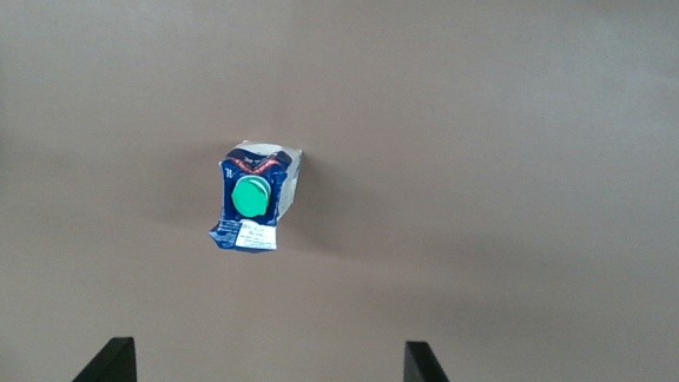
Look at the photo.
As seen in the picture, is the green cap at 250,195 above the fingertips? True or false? true
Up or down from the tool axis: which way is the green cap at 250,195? up
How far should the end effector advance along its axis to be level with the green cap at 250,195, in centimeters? ~22.6 cm
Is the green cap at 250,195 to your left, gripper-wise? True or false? true
